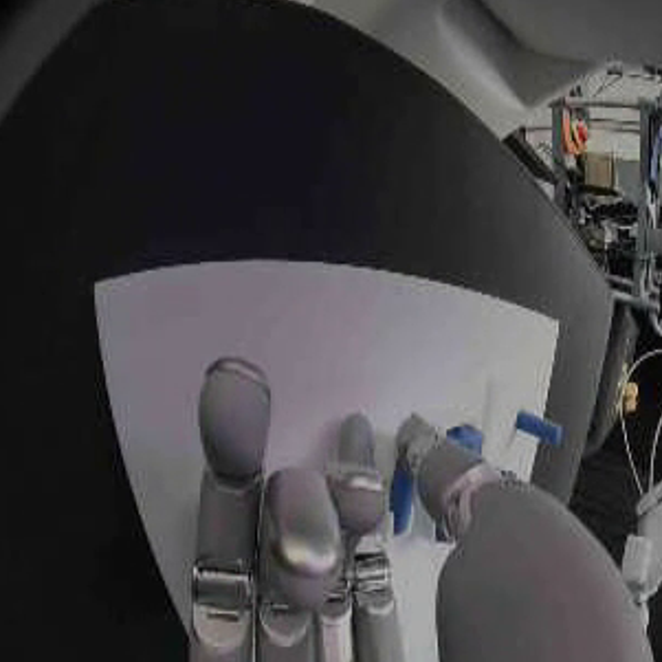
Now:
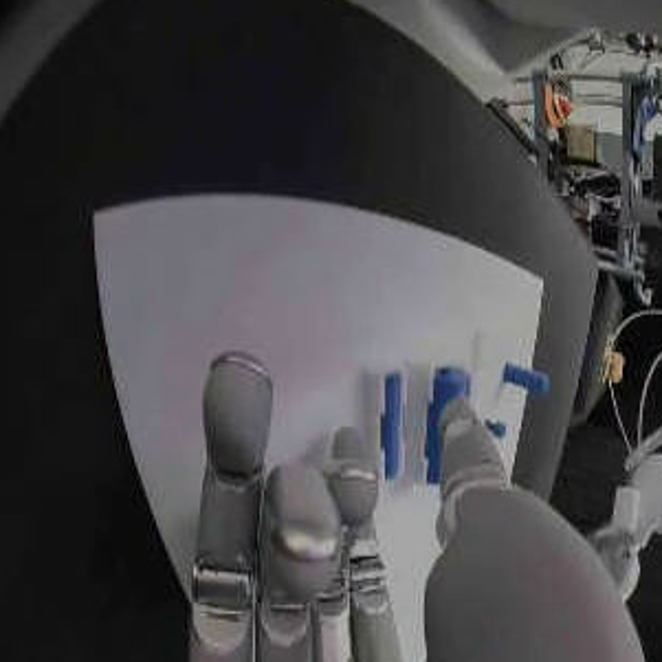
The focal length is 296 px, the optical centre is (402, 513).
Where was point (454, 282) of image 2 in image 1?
[467, 334]
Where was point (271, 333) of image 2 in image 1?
[278, 397]
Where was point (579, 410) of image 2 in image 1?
[593, 441]
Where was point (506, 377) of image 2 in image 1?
[519, 425]
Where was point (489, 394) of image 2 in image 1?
[500, 443]
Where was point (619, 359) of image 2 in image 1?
[633, 388]
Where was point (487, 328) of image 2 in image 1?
[500, 378]
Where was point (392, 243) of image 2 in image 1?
[404, 298]
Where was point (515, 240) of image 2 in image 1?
[531, 285]
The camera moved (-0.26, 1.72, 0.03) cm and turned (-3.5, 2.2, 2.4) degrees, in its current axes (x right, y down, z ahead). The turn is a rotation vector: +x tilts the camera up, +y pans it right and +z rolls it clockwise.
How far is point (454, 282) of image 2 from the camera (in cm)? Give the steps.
Match in image 1: (467, 334)
Lens distortion: too large to triangulate
Estimated depth ≈ 17.3 cm
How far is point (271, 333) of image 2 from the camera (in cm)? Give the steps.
Match in image 1: (278, 397)
Lens distortion: too large to triangulate
Estimated depth ≈ 10.5 cm
